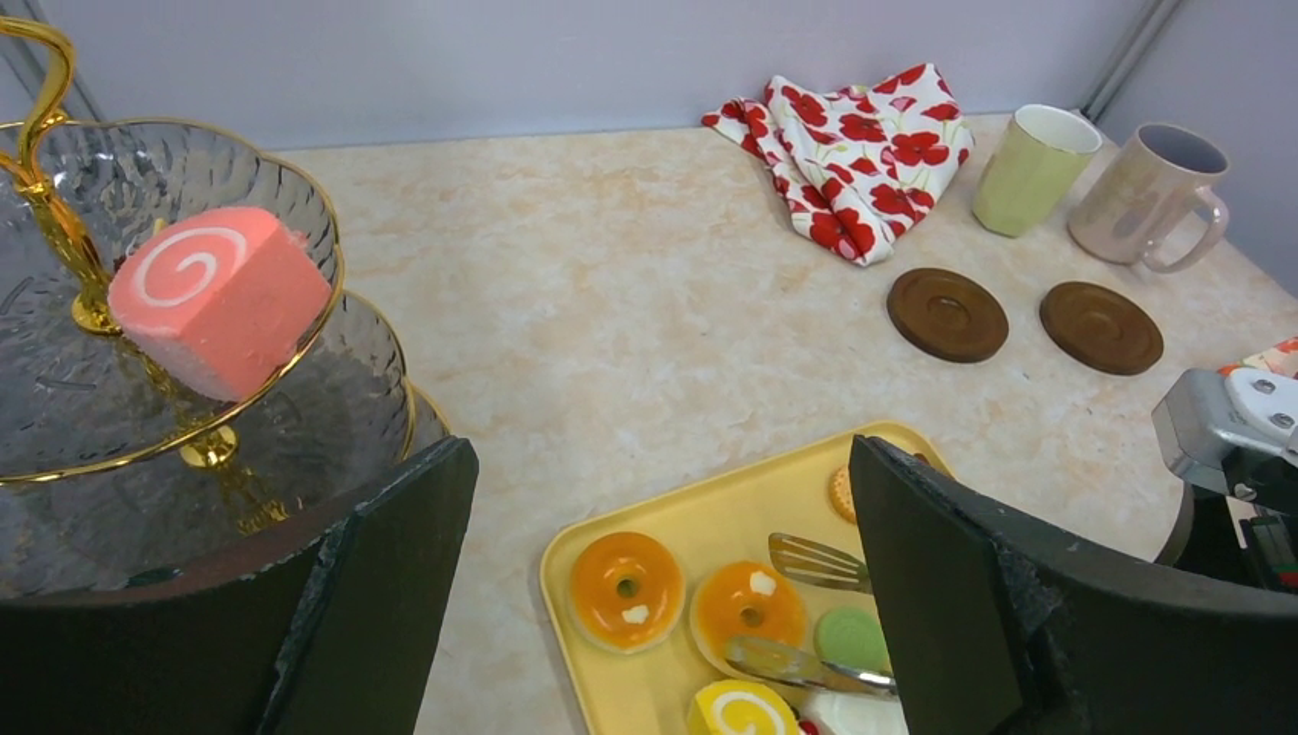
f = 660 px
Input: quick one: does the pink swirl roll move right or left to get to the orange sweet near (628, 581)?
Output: Right.
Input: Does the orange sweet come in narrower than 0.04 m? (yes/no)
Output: No.
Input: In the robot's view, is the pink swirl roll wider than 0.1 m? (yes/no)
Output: No.
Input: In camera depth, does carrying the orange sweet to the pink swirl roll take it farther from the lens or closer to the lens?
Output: Closer.
